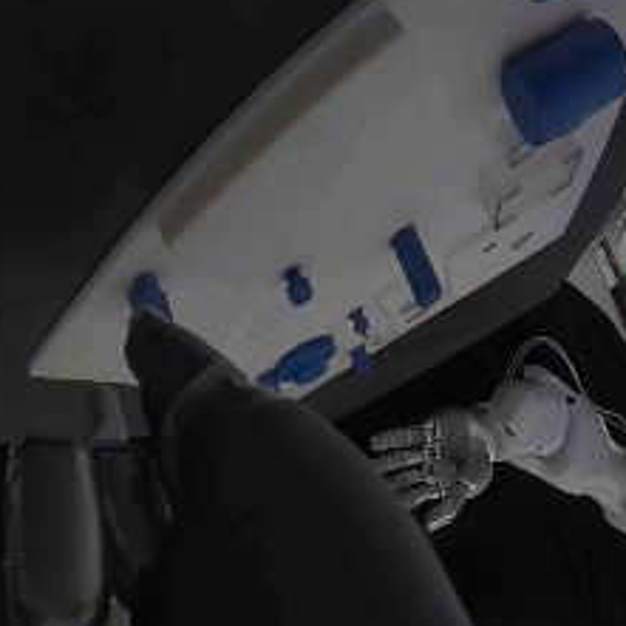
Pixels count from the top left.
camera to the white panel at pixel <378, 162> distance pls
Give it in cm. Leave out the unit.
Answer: 16.9
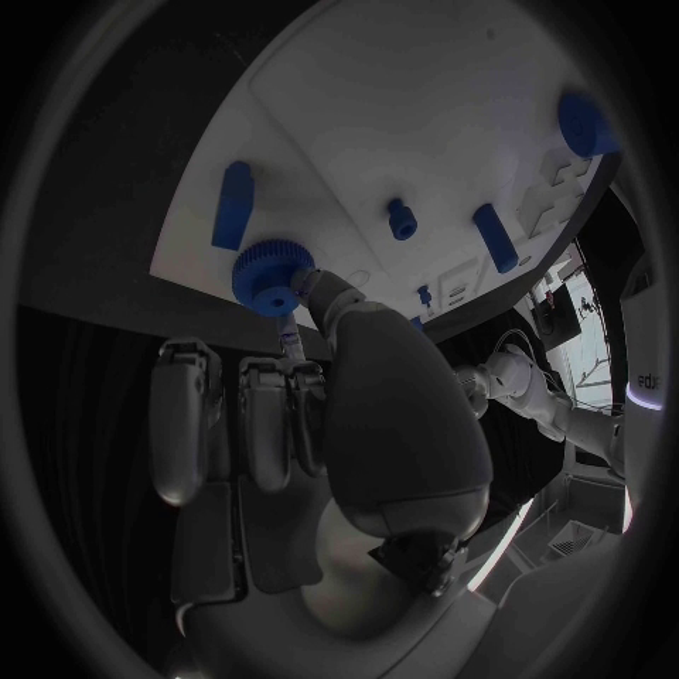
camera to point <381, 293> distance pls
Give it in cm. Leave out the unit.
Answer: 20.5
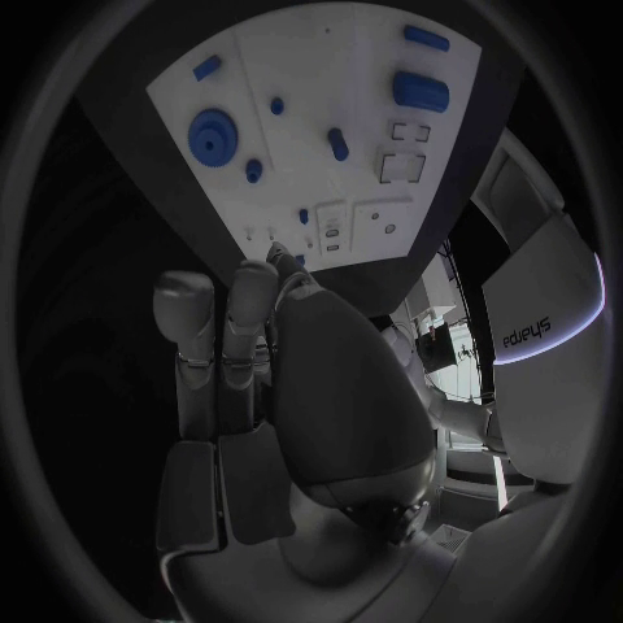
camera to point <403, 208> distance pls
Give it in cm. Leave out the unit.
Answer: 26.9
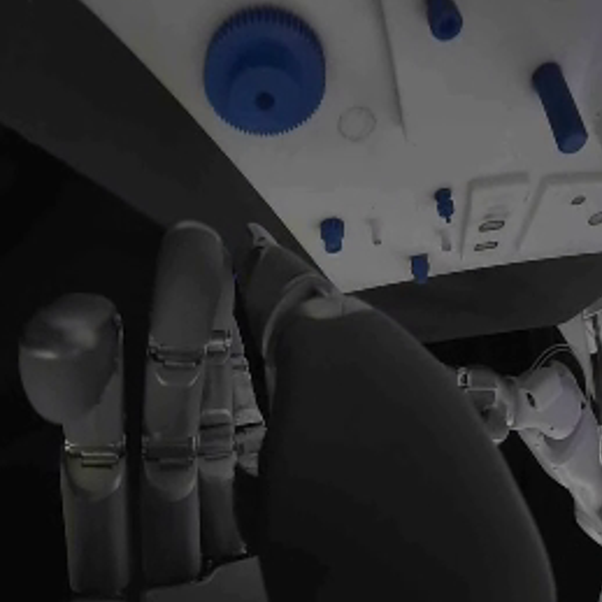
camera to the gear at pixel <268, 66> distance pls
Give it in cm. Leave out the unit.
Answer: 12.9
